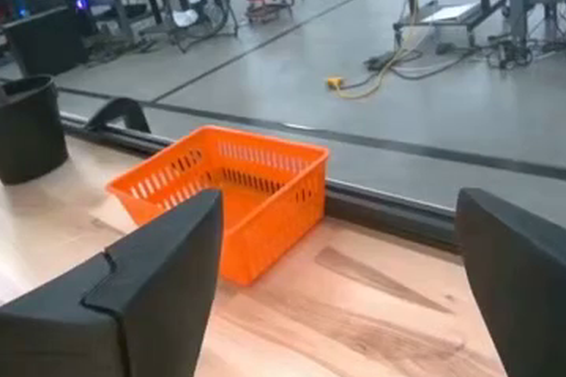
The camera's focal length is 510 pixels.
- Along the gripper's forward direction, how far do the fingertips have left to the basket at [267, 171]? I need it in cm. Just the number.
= 28.8
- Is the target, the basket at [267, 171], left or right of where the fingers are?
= left
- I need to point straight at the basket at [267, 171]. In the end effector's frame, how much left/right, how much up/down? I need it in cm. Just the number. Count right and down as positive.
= -3.1, 13.3
